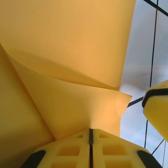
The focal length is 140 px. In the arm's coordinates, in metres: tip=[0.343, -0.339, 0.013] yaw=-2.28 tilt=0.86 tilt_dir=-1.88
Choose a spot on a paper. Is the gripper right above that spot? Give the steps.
Paper: pixel (65, 52)
Spot straight below the gripper: (87, 133)
Offset right in the picture ≈ -0.017 m
Offset up in the picture ≈ 0.054 m
Picture right, in the arm's axes = (cos(yaw), sin(yaw)) = (cos(-2.28), sin(-2.28)) = (-0.651, -0.759)
Picture up, in the arm's axes = (-sin(yaw), cos(yaw)) = (0.759, -0.651)
Move = offset right · picture right + offset up · picture up = -0.017 · (-0.651, -0.759) + 0.054 · (0.759, -0.651) = (0.052, -0.022) m
New position = tip + move = (0.343, -0.339) + (0.052, -0.022) = (0.395, -0.361) m
Length of the move = √(0.052² + (-0.022)²) = 0.056 m
Lined up (within 0.02 m)? 0.056 ≥ 0.02, so no
